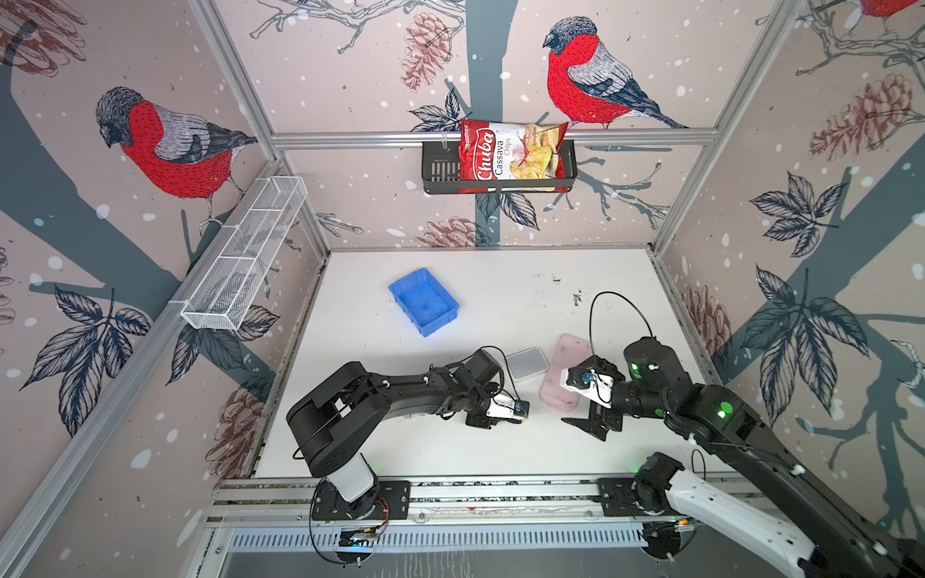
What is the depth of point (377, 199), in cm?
112.7
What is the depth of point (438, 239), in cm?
125.2
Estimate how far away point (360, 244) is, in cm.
126.1
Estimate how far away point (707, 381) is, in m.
0.94
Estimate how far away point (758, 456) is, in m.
0.45
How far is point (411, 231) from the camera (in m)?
1.23
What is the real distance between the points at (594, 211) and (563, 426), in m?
0.69
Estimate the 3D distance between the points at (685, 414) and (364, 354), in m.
0.78
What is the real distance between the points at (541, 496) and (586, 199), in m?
0.86
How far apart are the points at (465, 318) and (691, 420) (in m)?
0.66
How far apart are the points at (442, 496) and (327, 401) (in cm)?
44.7
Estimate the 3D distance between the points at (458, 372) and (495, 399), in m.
0.11
